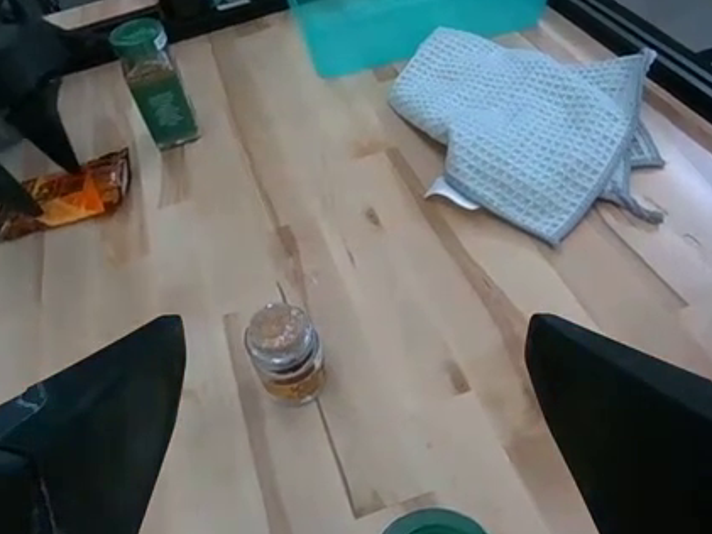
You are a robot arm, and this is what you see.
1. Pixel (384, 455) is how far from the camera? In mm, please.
308 millimetres
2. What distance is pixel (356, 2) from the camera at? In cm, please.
63.8 centimetres
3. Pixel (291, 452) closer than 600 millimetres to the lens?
yes
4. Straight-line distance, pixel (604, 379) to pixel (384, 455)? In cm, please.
24.0 centimetres
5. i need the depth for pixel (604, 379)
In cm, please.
8.6 centimetres
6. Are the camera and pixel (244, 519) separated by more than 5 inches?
yes
